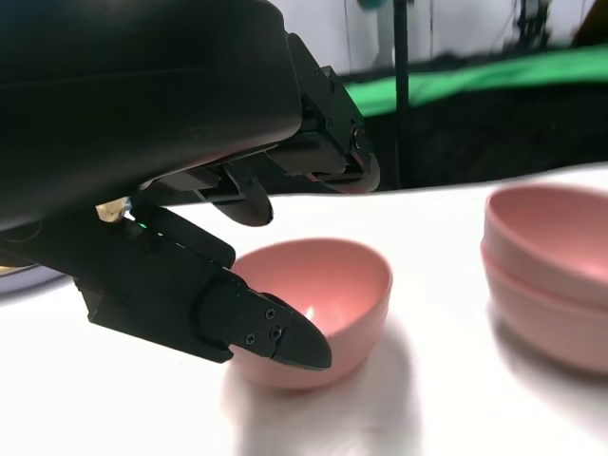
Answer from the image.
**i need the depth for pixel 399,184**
Its depth is about 87.6 cm.

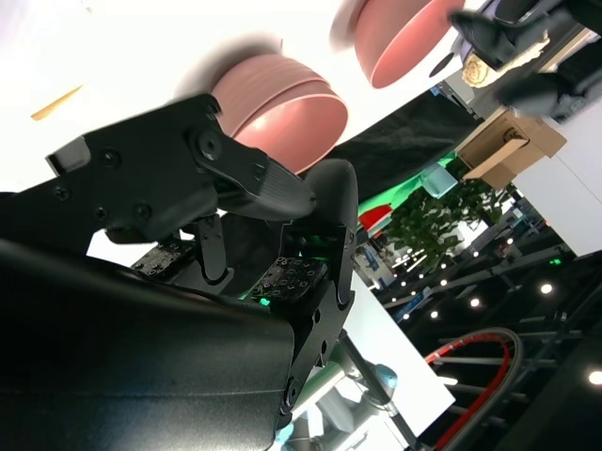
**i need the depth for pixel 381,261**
Its depth is about 601.7 cm.

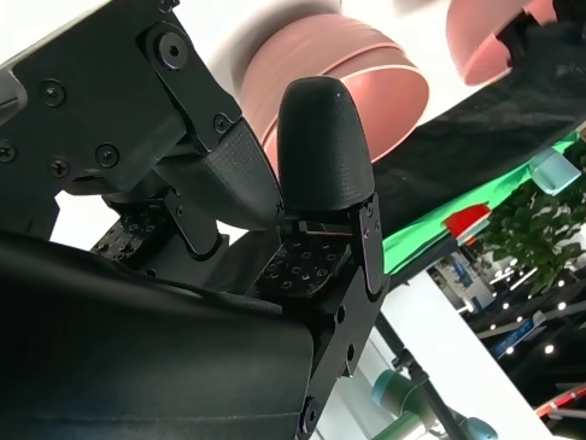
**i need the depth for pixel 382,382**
Its depth is about 144.1 cm.

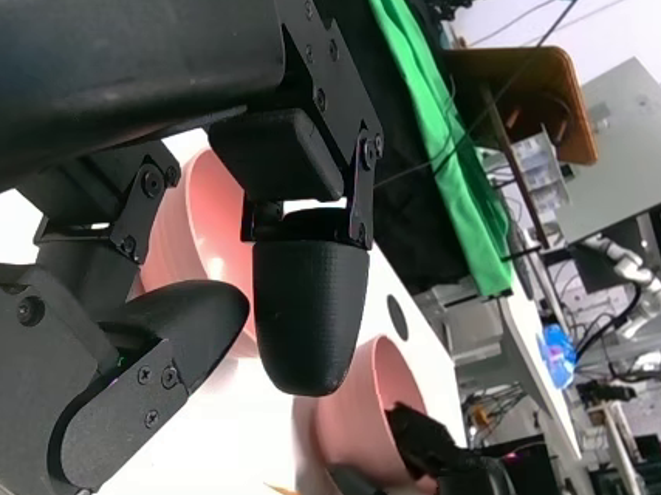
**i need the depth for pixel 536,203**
Its depth is about 116.5 cm.

